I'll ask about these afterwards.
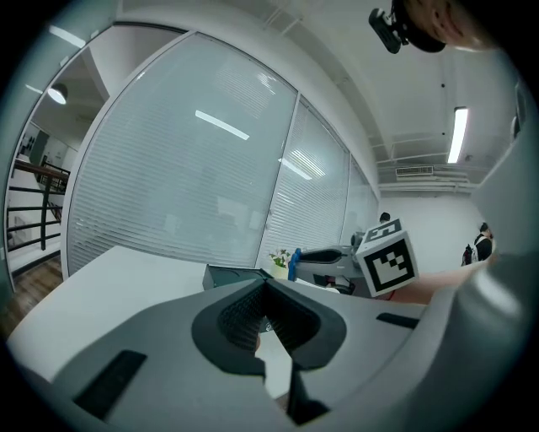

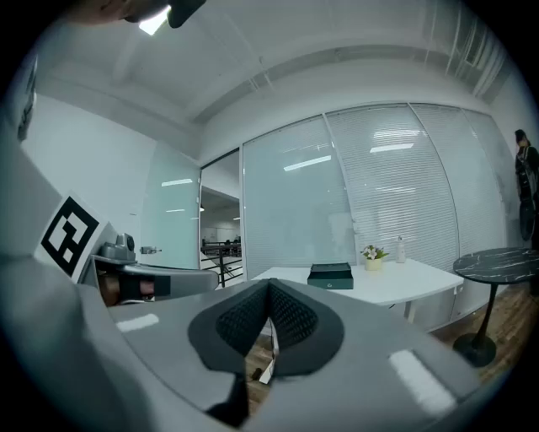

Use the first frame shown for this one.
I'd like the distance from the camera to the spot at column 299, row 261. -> 8.6 inches
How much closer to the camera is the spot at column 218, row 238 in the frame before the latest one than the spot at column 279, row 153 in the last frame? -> 28.7 inches
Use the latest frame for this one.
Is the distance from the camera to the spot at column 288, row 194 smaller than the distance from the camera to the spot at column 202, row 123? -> yes
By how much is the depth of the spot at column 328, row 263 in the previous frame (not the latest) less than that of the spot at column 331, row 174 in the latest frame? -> 36.3 inches
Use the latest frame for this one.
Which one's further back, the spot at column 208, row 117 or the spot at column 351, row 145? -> the spot at column 208, row 117
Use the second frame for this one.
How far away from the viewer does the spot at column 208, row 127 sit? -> 86.8 inches
